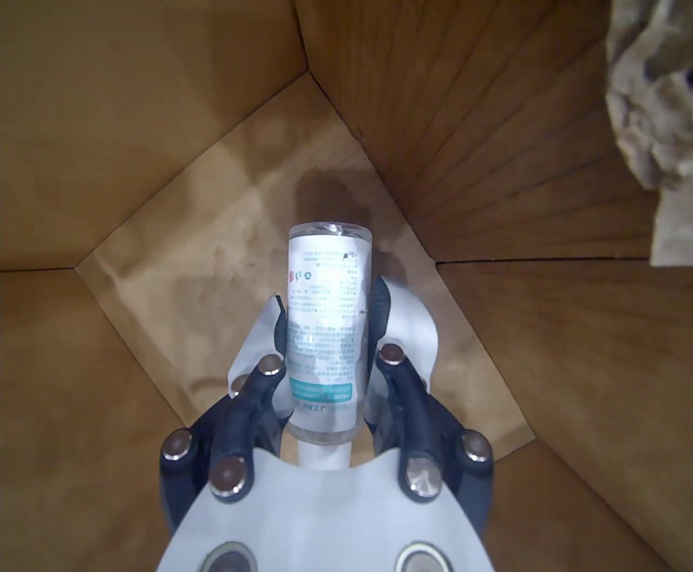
The distance separating the bottle located at column 327, row 260 and the surface at column 290, row 223 is roughly eight centimetres.
The Euclidean distance from the surface at column 68, row 489 to the surface at column 101, row 55 measures eighteen centimetres.
Between the bottle located at column 327, row 260 and the surface at column 110, row 384, the one closer to the camera is the bottle located at column 327, row 260.
Of the surface at column 290, row 223 and the surface at column 379, row 403, the one farther from the camera is the surface at column 290, row 223.
In this image, the depth of the surface at column 134, row 179 is roughly fifteen centimetres.
Weighing the surface at column 68, row 489 against the surface at column 188, row 419 for camera distance, the nearer is the surface at column 68, row 489.
From the surface at column 379, row 403 to the surface at column 110, row 384 it is seventeen centimetres.
